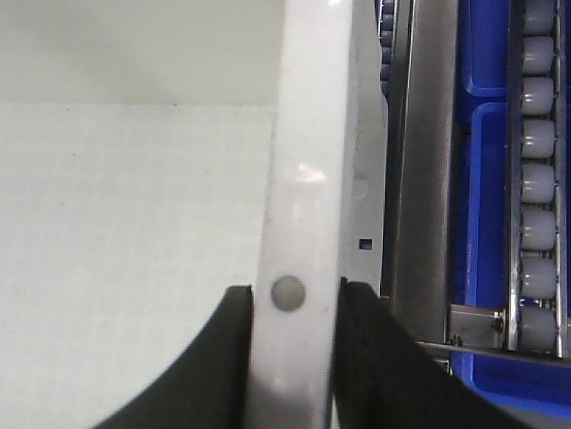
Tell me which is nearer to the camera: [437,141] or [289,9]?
[289,9]

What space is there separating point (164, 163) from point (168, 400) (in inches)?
11.16

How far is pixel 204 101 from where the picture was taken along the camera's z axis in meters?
0.34

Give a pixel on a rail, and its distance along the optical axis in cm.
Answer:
(425, 140), 37.3 cm

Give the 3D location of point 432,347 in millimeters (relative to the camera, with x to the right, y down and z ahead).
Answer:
(82, 75, 292)

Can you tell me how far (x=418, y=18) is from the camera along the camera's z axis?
1.304 feet

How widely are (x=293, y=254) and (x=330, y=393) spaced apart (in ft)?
0.08

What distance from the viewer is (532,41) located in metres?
0.41

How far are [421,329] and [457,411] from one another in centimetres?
28.9

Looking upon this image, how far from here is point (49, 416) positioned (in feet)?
1.07

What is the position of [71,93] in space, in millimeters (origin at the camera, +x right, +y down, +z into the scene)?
(-142, -80, 339)

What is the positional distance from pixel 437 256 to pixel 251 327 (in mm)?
282

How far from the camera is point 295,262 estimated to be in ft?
0.31

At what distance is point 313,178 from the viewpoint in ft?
0.33

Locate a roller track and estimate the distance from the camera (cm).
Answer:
[536,160], 37.8 cm

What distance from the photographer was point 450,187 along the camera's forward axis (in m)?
0.37

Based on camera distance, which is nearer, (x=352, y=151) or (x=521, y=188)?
(x=352, y=151)

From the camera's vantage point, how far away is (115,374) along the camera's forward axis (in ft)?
1.06

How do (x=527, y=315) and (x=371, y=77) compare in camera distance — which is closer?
(x=371, y=77)
